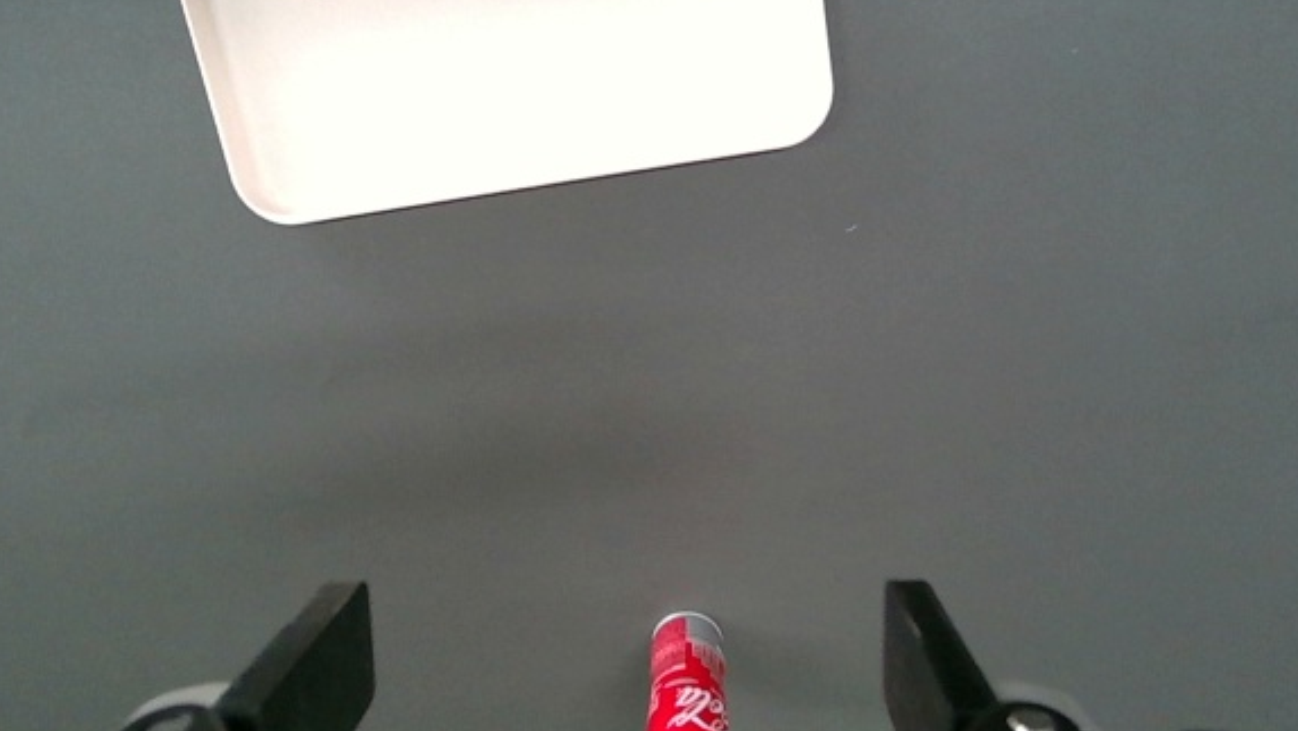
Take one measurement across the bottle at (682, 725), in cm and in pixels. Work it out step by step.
True span ≈ 4.9 cm
Edge pixels: (647, 725), (727, 725)
Span in pixels = 727 − 647 = 80 px
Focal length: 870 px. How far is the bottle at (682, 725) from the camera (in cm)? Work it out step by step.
Depth = focal length × true span / span in pixels = 870 × 4.9 / 80 = 53.3 cm
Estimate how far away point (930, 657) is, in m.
0.112
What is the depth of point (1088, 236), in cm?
56.7
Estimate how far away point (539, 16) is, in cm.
53.0
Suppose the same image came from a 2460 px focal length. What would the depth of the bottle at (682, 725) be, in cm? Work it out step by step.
Depth = focal length × true span / span in pixels = 2460 × 4.9 / 80 = 150.7 cm
